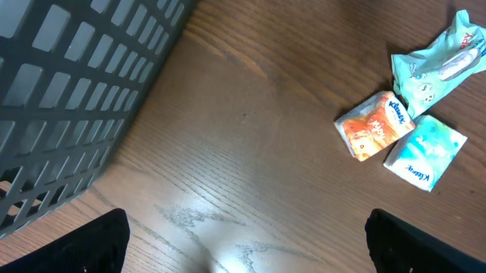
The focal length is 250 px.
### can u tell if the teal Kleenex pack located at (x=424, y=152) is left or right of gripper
Right

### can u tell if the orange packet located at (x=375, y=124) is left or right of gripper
Right

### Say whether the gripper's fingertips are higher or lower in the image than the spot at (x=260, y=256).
Higher

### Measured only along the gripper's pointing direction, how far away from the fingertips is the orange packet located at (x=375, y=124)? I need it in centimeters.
~18cm

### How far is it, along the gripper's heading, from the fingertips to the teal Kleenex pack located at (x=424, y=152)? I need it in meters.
~0.17m

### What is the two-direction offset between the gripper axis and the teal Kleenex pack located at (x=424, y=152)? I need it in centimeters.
20cm right, 6cm down

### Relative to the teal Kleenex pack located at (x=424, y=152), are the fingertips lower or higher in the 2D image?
Lower

